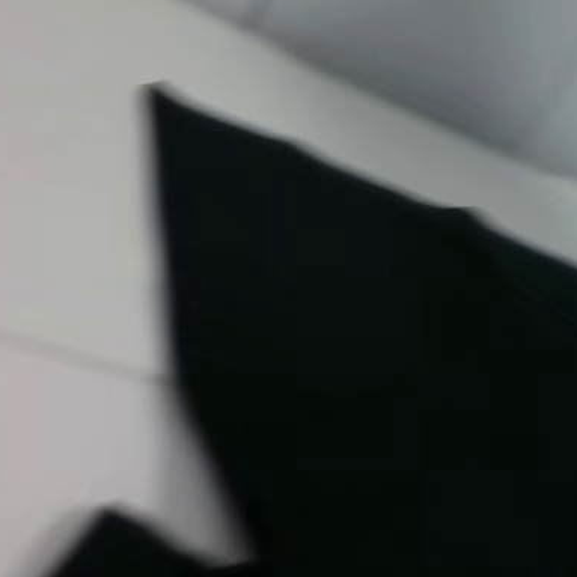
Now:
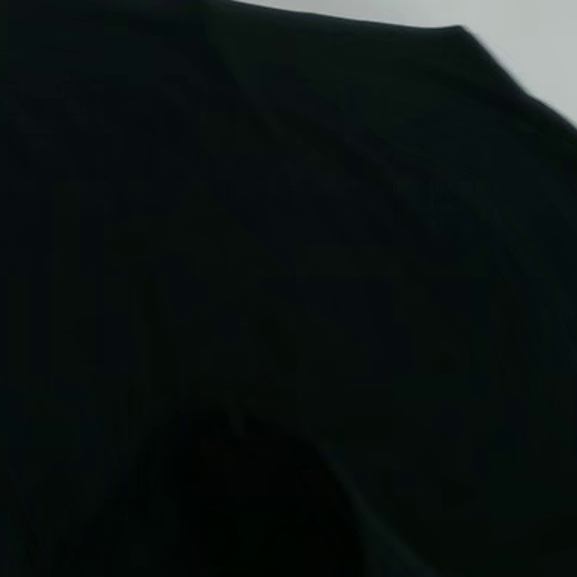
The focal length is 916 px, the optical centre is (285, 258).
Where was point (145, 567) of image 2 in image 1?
out of view
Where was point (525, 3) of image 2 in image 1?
out of view
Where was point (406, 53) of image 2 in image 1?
out of view
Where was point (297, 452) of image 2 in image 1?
out of view
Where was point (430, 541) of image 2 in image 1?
out of view
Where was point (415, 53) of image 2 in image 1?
out of view
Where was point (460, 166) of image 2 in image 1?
out of view
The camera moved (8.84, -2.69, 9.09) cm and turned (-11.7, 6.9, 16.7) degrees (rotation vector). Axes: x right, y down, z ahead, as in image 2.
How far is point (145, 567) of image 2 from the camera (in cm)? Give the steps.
Same point in image 1: out of view, so can't triangulate
Depth by eye ≈ 26.0 cm
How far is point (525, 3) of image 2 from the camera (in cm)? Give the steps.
Same point in image 1: out of view, so can't triangulate
Depth by eye ≈ 89.5 cm
